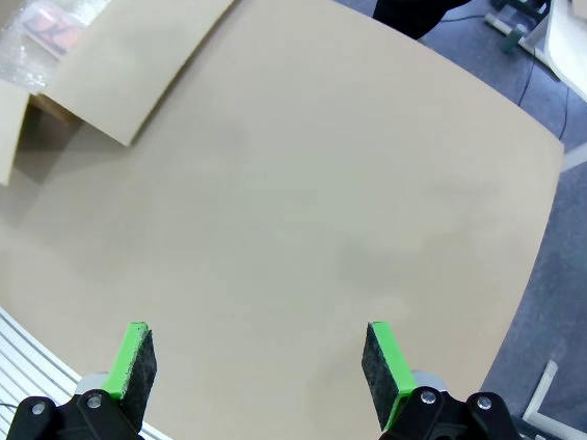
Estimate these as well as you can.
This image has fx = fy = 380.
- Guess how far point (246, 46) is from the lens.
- 0.456 m.
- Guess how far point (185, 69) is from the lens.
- 0.453 m.
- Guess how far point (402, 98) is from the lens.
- 0.453 m.
